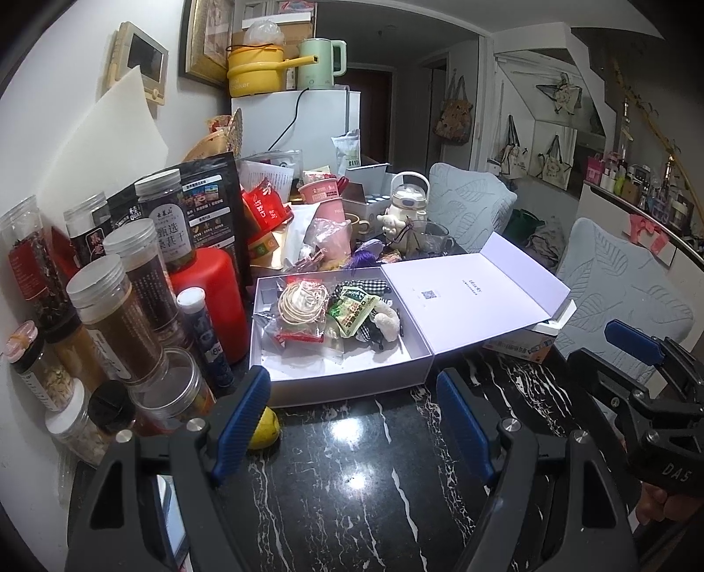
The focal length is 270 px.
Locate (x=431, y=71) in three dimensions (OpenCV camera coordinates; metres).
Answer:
(0.964, -2.681, 2.251)

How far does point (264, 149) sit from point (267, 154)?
1.389 feet

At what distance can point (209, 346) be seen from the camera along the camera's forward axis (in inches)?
11.30

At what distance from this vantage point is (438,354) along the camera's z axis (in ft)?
1.04

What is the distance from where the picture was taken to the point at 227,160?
0.35 meters

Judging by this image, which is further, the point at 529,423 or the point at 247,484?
the point at 529,423

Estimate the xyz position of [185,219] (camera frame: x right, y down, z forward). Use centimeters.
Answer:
(-19.4, -9.1, 26.4)

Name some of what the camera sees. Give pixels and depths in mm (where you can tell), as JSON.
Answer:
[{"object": "open lavender box", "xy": [348, 365]}, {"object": "red bottle", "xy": [211, 295], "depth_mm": 295}, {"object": "yellow lemon", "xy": [264, 429], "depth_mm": 247}, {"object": "white plush toy", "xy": [387, 321], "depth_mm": 371}, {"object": "white teapot", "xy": [407, 207], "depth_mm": 584}, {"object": "green snack packet", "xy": [350, 308], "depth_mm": 380}]

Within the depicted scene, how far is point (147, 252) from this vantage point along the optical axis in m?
0.19

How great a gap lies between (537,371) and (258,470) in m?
0.43

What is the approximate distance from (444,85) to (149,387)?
339.0 centimetres

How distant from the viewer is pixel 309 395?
306 mm

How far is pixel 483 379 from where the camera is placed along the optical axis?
1.153 feet

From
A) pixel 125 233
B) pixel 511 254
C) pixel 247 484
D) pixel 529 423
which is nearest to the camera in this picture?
pixel 125 233

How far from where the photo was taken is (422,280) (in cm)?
44.1

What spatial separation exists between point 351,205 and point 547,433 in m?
0.64

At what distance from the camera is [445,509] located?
0.21 meters

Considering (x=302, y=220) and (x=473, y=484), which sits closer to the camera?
(x=473, y=484)
